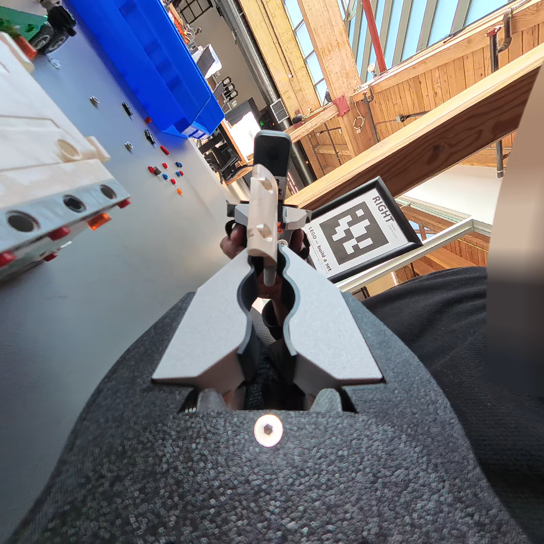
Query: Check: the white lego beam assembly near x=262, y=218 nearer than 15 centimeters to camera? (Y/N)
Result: Y
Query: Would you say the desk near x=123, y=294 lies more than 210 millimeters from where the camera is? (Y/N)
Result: N
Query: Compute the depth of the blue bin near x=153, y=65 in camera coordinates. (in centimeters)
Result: About 34 centimeters
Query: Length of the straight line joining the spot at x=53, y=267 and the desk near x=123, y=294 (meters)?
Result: About 0.04 meters
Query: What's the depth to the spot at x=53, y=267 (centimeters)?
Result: About 12 centimeters
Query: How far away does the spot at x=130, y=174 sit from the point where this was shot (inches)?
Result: About 9 inches
